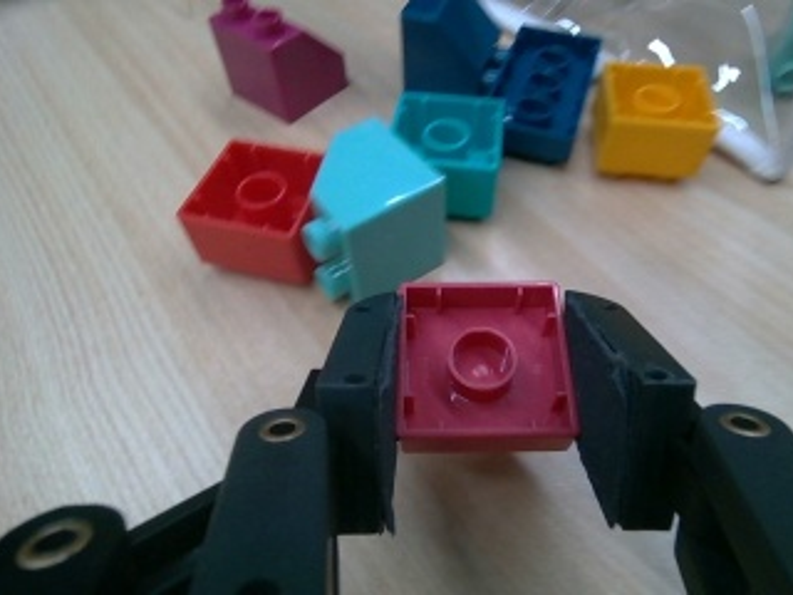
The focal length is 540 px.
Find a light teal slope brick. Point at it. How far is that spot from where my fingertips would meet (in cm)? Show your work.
Where the fingertips would meet: at (480, 329), depth: about 11.2 cm
Light teal slope brick: at (375, 234), depth: about 12.6 cm
Ahead = object depth - fingertip depth = 12.6 - 11.2 = 1.4 cm
Right of the fingertips: about -2.3 cm
Down from the fingertips: about -2.1 cm
Straight-line distance = sqrt(ahead^2 + right^2 + down^2) = sqrt(1.4^2 + (-2.3)^2 + (-2.1)^2) = 3.4 cm
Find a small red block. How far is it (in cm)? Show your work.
Location: (244, 216)
Edges: (241, 272), (261, 144)
Span in the image = sqrt((261 - 241)^2 + (272 - 144)^2) = 130 px
Real span: about 3.6 cm
Distance = focal length * real span / span in the image = 540 * 3.6 / 130 = 15.0 cm
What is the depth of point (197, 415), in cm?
12.7
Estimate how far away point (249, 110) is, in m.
0.20
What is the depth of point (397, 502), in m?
0.12
